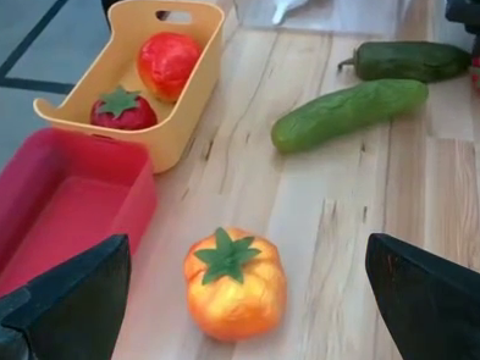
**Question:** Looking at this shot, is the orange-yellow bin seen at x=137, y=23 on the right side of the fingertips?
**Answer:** no

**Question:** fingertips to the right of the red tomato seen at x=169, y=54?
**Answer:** yes

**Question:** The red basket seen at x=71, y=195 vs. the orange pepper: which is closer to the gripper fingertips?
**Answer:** the orange pepper

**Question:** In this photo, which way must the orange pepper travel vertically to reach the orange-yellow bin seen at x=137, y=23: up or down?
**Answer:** up

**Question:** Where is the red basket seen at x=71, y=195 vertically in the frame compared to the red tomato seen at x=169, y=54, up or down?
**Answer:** down

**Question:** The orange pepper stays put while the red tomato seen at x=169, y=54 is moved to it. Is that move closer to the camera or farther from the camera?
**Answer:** closer

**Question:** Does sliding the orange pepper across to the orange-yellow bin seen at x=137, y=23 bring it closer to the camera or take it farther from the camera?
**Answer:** farther

